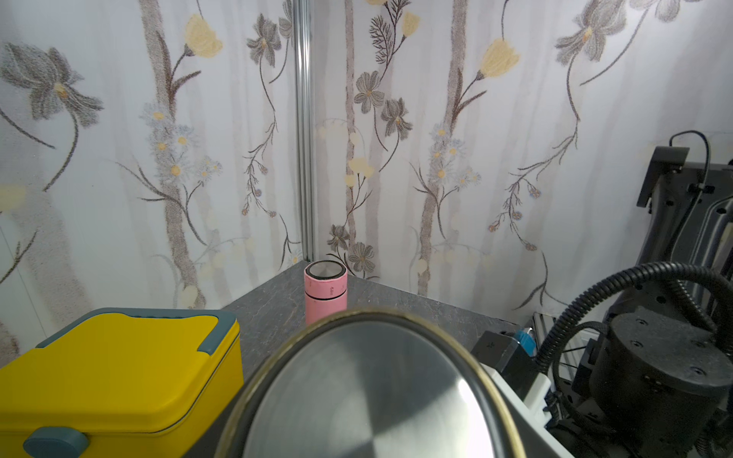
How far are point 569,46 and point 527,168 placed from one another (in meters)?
0.242

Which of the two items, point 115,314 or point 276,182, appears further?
point 276,182

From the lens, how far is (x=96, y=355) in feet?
0.971

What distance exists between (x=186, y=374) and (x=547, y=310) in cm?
78.6

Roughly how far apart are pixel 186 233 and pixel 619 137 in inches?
37.40

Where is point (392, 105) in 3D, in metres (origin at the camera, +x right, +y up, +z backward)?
(0.053, 0.308, -0.701)

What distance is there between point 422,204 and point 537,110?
0.336 m

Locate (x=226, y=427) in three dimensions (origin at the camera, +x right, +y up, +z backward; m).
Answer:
(-0.035, -0.045, -0.061)

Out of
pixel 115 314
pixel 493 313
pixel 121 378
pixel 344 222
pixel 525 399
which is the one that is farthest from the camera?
pixel 344 222

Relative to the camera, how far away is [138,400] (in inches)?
9.95

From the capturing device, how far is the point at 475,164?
0.662 metres

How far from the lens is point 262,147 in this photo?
2.301 feet

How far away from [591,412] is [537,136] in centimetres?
56.0

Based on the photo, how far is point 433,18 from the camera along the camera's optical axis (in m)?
0.615

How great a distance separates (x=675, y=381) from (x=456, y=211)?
0.573 metres

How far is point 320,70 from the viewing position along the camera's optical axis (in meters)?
0.752

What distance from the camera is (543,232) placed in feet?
2.108

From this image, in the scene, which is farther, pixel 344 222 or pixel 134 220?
pixel 344 222

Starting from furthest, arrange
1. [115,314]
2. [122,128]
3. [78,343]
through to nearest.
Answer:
[122,128]
[115,314]
[78,343]

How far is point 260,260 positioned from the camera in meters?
0.753

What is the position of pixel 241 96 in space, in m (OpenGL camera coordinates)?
(-0.322, 0.297, -0.626)

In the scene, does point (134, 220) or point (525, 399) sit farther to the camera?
point (134, 220)

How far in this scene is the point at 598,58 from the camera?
52.7 cm
